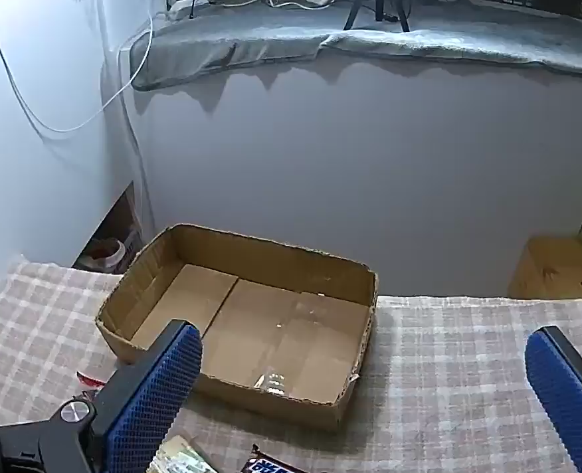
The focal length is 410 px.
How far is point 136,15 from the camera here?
0.797 meters

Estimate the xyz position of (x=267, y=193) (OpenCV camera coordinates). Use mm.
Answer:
(-52, -93, 895)

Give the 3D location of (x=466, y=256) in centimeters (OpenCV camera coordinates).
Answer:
(41.9, 5.2, 92.6)

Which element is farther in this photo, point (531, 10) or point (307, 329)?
point (531, 10)

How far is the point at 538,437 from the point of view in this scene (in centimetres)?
29.8

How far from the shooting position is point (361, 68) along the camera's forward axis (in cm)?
68.8

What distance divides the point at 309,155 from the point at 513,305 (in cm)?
51.7

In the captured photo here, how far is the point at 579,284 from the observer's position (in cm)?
72.6

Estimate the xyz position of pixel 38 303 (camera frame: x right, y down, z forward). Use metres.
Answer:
(-0.342, 0.092, 0.468)

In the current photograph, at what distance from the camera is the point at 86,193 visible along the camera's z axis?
0.749 metres

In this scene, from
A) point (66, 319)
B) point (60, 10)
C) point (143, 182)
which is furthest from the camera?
point (143, 182)

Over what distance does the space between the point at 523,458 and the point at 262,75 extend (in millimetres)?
719

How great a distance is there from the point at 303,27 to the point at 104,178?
1.682 feet

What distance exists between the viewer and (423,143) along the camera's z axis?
0.761m

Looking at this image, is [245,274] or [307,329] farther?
[245,274]

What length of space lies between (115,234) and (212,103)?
42.6 cm

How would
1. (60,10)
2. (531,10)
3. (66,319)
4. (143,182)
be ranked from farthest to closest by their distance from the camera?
(531,10), (143,182), (60,10), (66,319)

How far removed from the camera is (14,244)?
54.6 centimetres

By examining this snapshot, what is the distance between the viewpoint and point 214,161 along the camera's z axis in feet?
2.832

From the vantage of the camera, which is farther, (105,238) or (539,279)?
(105,238)

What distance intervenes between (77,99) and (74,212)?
0.211m

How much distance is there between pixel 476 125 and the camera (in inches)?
28.17

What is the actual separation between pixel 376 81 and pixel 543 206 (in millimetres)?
483
